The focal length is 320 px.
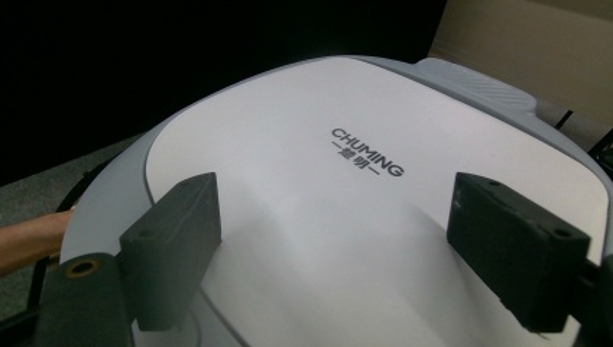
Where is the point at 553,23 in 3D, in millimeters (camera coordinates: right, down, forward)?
(951, -575, 1201)

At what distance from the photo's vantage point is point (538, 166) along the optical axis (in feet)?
0.432

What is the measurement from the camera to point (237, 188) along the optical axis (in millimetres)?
128

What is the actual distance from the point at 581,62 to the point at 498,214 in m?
1.572

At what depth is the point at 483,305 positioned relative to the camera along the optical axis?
0.083m

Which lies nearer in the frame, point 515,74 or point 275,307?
point 275,307

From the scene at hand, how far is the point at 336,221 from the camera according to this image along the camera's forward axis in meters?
0.115

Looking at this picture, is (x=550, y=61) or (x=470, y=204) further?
(x=550, y=61)

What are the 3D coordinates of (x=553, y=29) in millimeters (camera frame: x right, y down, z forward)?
(958, -556, 1210)

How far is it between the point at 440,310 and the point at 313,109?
11.1 cm

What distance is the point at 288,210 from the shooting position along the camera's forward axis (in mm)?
119

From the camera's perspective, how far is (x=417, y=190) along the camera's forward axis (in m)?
0.123

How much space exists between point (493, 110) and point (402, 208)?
0.084m

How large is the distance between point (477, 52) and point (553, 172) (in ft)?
5.265

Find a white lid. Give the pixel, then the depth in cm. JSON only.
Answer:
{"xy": [375, 217], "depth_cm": 11.6}

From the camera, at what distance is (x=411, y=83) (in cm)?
17.6

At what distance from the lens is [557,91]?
130.1cm

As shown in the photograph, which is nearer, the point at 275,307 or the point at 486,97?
the point at 275,307
